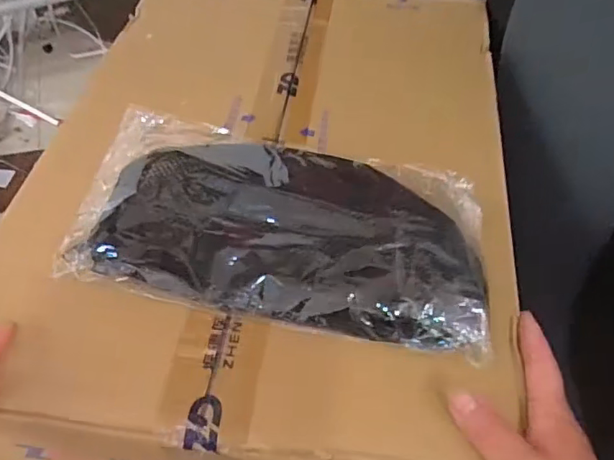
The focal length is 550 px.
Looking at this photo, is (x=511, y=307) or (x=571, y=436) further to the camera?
(x=511, y=307)

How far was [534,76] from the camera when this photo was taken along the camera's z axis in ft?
1.828

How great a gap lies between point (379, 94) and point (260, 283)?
0.814 ft

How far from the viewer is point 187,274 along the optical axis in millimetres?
383

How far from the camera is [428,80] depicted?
0.533 meters

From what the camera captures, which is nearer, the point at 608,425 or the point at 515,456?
the point at 515,456

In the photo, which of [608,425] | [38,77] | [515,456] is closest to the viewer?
[515,456]

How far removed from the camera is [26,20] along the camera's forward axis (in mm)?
1626

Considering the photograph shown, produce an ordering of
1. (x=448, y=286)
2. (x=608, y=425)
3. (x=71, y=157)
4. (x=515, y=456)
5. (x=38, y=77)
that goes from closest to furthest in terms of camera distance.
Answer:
(x=515, y=456)
(x=448, y=286)
(x=71, y=157)
(x=608, y=425)
(x=38, y=77)

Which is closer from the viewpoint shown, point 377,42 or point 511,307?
point 511,307

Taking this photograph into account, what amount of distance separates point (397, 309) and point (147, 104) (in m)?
0.290

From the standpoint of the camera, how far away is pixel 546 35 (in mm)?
540

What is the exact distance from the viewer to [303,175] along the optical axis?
41.9 centimetres

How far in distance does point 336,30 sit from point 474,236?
0.992 feet

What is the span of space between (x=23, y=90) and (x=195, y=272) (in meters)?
1.319

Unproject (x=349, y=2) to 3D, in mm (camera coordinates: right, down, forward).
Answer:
(49, -265, 638)

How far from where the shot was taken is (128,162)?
0.438 meters

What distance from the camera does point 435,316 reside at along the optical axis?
0.355 metres

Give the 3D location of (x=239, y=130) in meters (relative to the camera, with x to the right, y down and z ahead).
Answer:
(-0.061, -0.089, 0.493)

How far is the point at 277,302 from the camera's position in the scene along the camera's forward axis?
0.367 meters

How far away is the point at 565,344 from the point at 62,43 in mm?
1552

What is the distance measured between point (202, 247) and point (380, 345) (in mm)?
142

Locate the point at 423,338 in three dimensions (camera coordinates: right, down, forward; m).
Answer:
(0.075, 0.070, 0.353)
